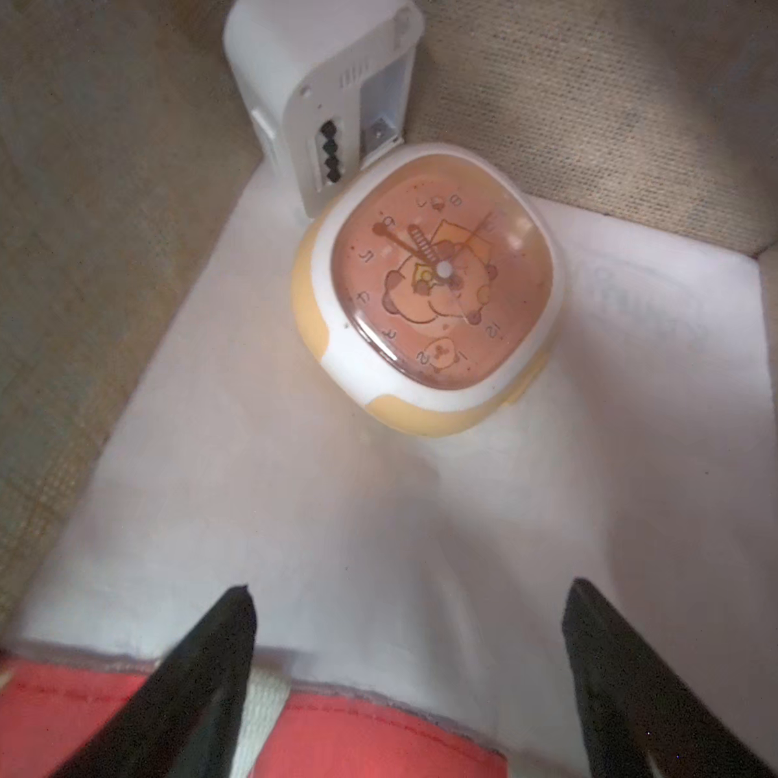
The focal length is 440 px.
**How far forward of the tool tip is the yellow-and-white alarm clock at x=441, y=295, along the tool axis, in cm? Reply in plain English.**
The forward distance from the fingertips along the gripper's axis to the yellow-and-white alarm clock at x=441, y=295 is 8.7 centimetres.

**Current distance from fingertips to the white digital clock at x=326, y=88, in cm? Reply in plain English.**
Distance from the fingertips to the white digital clock at x=326, y=88: 14.1 centimetres.

**How far left or right of the fingertips is the yellow-and-white alarm clock at x=441, y=295, in cm? Reply in plain English.**
To be in line with the yellow-and-white alarm clock at x=441, y=295, the fingertips should slide 1.6 centimetres right.

**What's the vertical misalignment between the gripper heading and the yellow-and-white alarm clock at x=441, y=295, seen in the wrist cam, in cm? Reply in plain English.**
The vertical component of the yellow-and-white alarm clock at x=441, y=295's offset from the gripper axis, in the wrist image, is 4.4 centimetres up.

